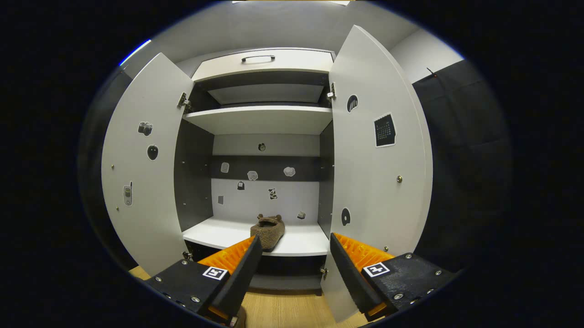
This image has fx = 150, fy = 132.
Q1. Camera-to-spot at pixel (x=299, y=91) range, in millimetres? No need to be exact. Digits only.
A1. 531

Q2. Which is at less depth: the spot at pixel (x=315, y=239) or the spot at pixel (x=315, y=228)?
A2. spot at pixel (x=315, y=239)

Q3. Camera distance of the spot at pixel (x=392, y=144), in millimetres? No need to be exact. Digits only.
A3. 139

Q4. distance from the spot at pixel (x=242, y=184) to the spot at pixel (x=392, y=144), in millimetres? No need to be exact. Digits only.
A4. 594

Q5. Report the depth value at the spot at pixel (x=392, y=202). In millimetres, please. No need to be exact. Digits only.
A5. 134

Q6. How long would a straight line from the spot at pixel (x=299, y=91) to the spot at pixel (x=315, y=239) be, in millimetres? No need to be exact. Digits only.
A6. 649

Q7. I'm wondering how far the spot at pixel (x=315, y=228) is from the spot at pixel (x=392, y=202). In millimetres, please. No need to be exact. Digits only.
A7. 485

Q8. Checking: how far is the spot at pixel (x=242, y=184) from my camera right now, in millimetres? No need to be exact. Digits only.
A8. 614

